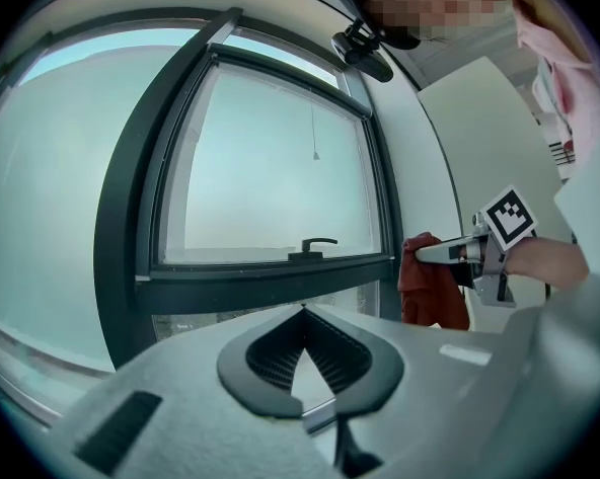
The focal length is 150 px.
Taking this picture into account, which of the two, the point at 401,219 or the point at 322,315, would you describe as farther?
the point at 401,219

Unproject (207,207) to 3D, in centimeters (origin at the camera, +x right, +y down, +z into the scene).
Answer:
(-24.9, -8.5, 36.8)

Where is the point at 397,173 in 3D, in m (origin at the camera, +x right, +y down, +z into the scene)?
(0.480, -0.319, 0.638)

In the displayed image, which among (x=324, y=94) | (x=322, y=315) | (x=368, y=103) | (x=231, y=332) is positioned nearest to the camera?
(x=231, y=332)

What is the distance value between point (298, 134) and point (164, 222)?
547mm

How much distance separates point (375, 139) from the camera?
2.174ft

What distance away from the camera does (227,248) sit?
0.39m

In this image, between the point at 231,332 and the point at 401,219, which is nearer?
the point at 231,332

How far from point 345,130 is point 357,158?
170mm

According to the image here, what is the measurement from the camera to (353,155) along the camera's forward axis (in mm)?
679

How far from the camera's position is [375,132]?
0.66 m

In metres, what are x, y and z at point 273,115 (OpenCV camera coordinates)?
(-0.103, -0.473, 0.481)

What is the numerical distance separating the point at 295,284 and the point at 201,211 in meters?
0.32

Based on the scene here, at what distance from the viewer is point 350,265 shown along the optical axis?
497mm

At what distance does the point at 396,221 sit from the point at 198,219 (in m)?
0.75

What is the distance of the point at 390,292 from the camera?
647 mm

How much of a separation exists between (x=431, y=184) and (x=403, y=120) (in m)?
0.38

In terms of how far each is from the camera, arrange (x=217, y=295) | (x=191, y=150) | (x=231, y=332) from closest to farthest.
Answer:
(x=231, y=332), (x=217, y=295), (x=191, y=150)

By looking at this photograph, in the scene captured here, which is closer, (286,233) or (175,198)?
(175,198)

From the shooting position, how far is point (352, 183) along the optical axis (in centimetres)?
64.9

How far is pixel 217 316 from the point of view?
34.8 centimetres

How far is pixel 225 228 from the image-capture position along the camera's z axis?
1.275ft

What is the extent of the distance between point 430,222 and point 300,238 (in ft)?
1.85
